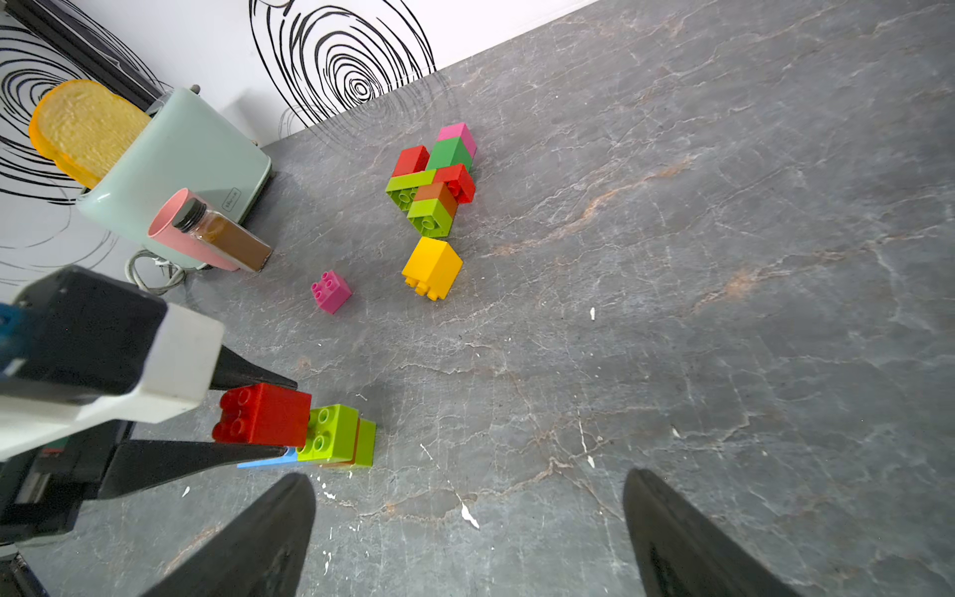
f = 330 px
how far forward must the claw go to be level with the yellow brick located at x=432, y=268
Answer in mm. The yellow brick located at x=432, y=268: 201mm.
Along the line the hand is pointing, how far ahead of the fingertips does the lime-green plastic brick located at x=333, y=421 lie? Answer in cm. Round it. That'd be 10cm.
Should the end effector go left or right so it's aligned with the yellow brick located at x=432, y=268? For the yellow brick located at x=432, y=268, it's left.
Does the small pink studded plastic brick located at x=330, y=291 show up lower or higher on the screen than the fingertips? In the image, the small pink studded plastic brick located at x=330, y=291 appears higher than the fingertips.
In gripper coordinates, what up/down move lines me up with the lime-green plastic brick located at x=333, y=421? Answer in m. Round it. Go 0.08m down.
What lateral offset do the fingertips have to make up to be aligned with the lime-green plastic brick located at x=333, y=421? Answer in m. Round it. My estimate is 0.09m left.
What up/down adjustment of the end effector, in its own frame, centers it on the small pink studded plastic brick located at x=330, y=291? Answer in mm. It's 66mm down in the gripper's frame.
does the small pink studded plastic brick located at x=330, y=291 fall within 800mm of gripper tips yes
